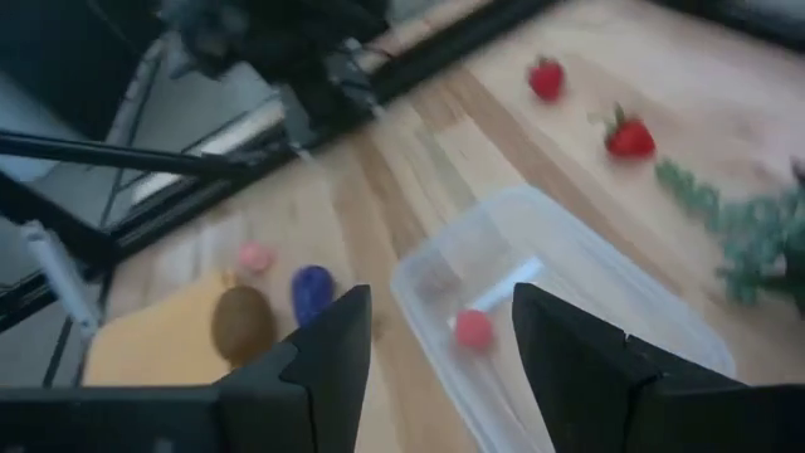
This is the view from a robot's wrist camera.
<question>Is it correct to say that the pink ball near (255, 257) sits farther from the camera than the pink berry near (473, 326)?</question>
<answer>Yes.</answer>
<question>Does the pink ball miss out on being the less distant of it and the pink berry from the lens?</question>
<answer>Yes.</answer>
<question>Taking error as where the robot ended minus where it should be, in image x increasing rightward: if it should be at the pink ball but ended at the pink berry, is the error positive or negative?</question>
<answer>Positive.</answer>
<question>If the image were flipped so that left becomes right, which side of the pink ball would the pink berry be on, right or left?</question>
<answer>Left.</answer>
